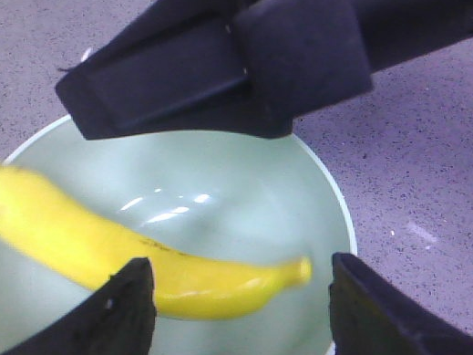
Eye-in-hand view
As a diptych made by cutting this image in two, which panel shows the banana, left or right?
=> left
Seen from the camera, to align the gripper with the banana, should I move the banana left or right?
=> right
